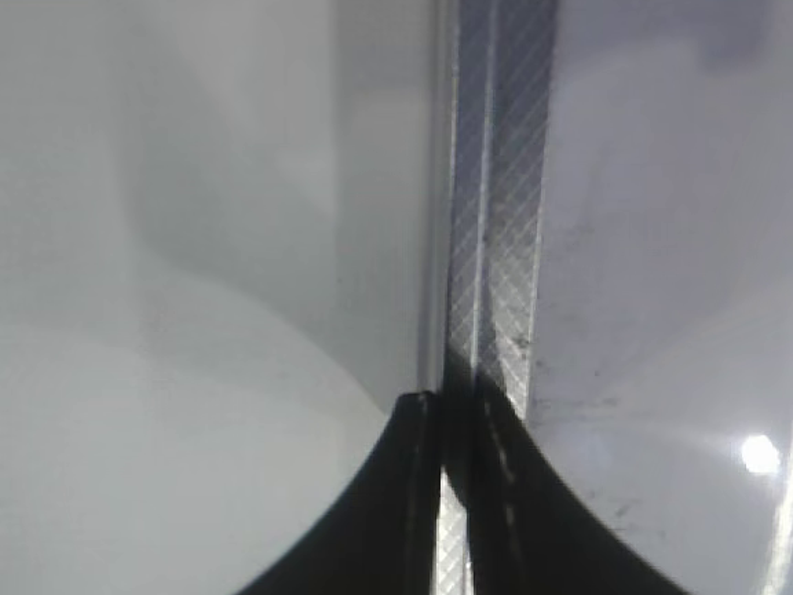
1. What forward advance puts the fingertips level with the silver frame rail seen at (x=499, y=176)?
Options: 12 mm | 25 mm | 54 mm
12 mm
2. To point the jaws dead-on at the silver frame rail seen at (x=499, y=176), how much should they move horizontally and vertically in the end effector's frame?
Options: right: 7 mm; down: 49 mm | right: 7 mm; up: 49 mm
right: 7 mm; up: 49 mm
